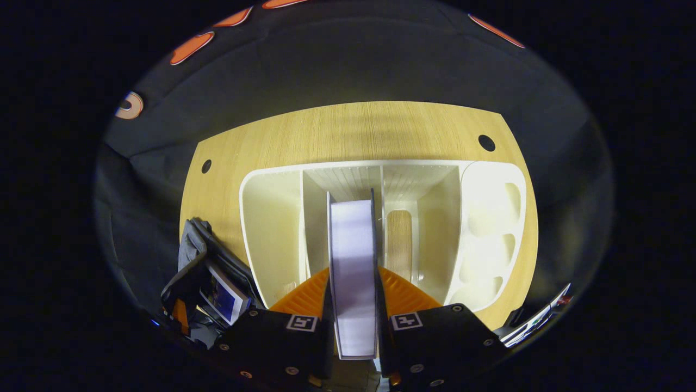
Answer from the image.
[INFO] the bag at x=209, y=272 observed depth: 0.31 m
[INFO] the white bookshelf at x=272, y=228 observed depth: 0.25 m
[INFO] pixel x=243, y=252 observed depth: 0.37 m
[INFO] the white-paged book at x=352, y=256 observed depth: 0.13 m
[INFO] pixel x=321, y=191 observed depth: 0.22 m
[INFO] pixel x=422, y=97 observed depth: 0.35 m
